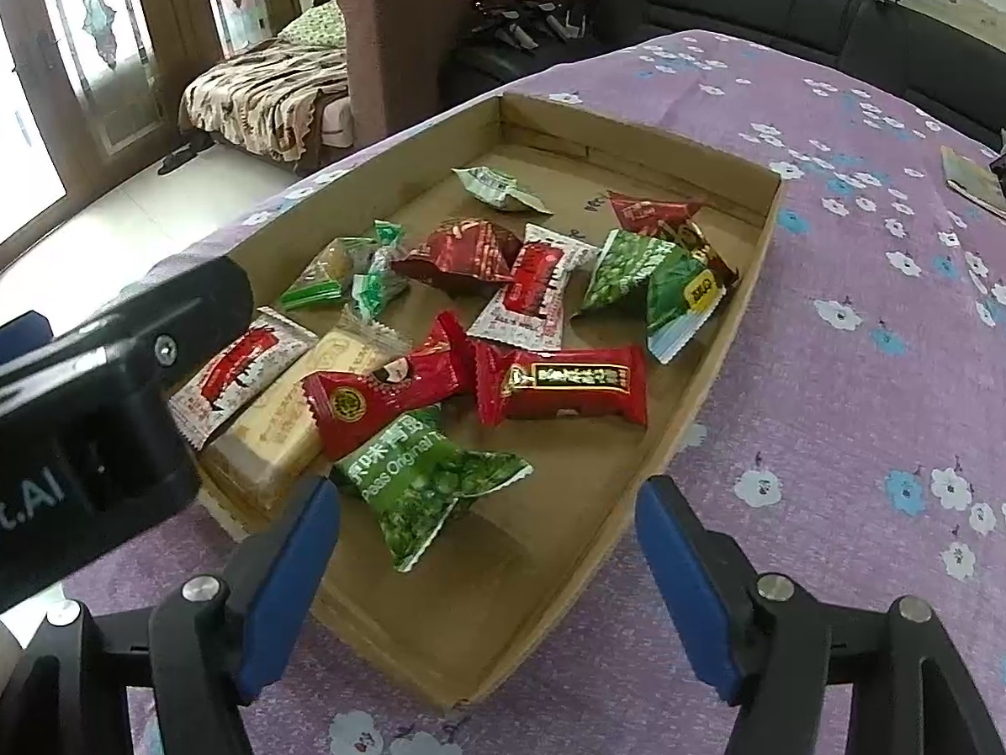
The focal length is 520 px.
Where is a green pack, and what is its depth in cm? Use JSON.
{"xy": [414, 476], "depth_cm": 15.1}
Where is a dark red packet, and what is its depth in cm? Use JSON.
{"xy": [516, 381], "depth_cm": 18.3}
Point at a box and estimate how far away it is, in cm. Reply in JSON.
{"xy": [456, 624], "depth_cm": 14.5}
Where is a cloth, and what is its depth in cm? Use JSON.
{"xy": [918, 416], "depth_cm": 18.1}
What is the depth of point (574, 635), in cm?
14.1
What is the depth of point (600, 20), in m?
1.406
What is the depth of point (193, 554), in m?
0.154
